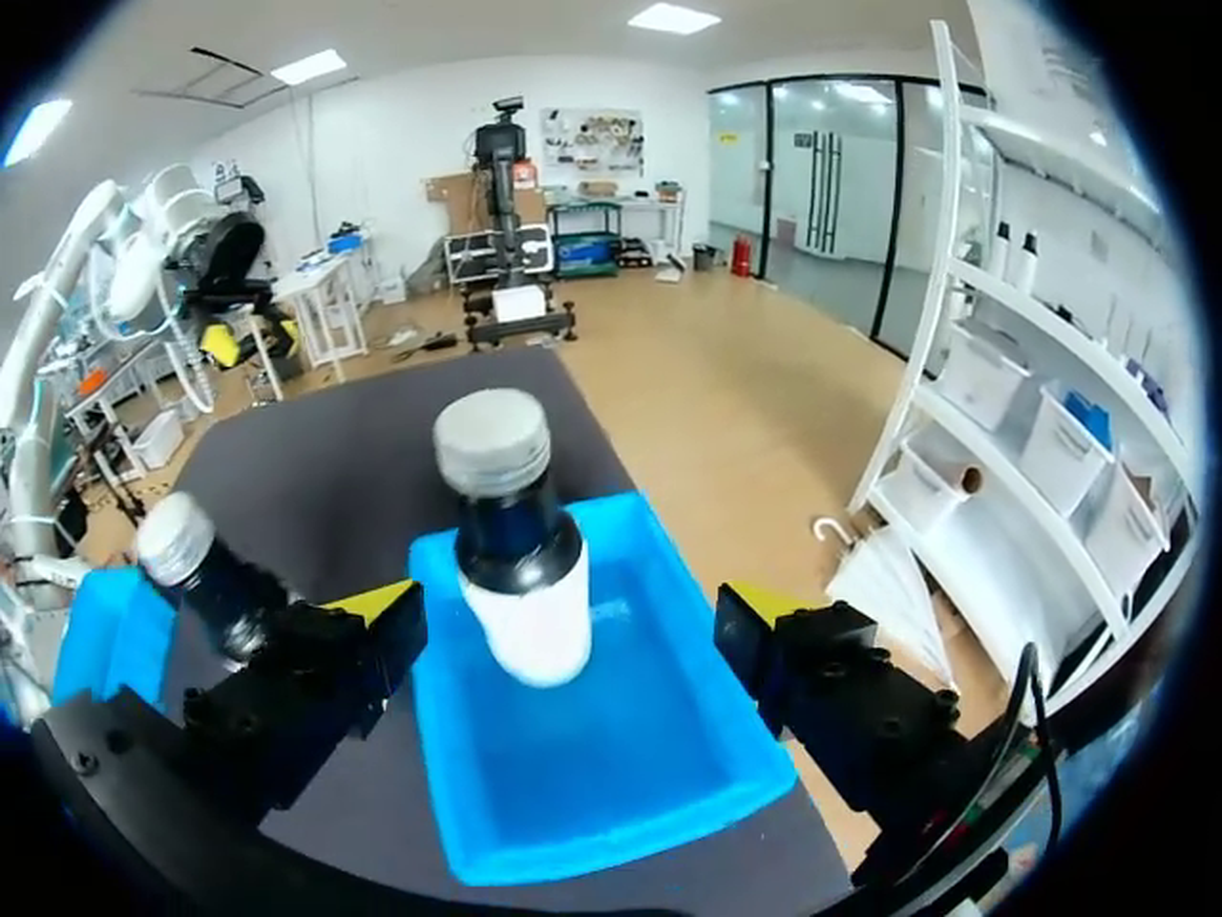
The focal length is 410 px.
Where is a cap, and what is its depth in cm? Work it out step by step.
Position in the image: (489, 438)
Endpoints: (434, 444), (548, 444)
Apparent size = 548 − 434 = 114 px
Real size ≈ 4.0 cm
Depth = focal length × real size ÷ apparent size = 410 × 4.0 ÷ 114 = 14.4 cm
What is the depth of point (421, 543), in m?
0.255
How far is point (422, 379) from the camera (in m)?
0.591
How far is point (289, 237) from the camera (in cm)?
282.4
